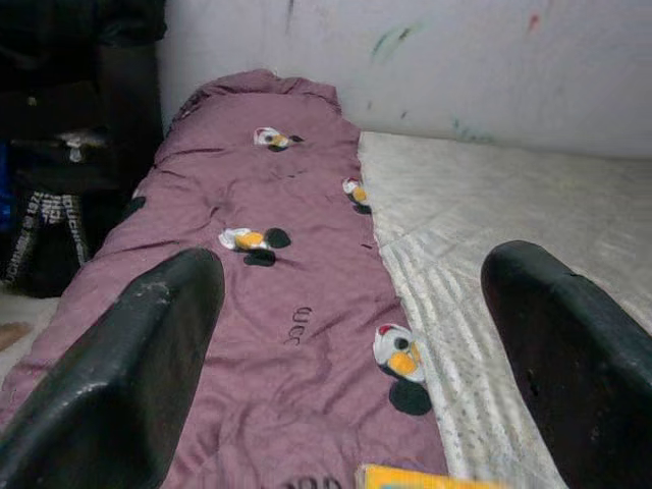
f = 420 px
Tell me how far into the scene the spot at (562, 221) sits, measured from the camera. 96.0 centimetres
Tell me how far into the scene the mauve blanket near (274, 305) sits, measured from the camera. 56.9 centimetres
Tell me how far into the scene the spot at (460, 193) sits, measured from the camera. 102.0 centimetres
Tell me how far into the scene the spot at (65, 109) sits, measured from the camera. 91.1 centimetres
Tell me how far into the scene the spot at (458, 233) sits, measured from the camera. 84.6 centimetres
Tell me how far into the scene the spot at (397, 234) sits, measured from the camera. 81.5 centimetres
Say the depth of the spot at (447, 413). 48.4 centimetres
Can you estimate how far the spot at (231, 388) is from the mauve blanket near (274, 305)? 14.5 centimetres
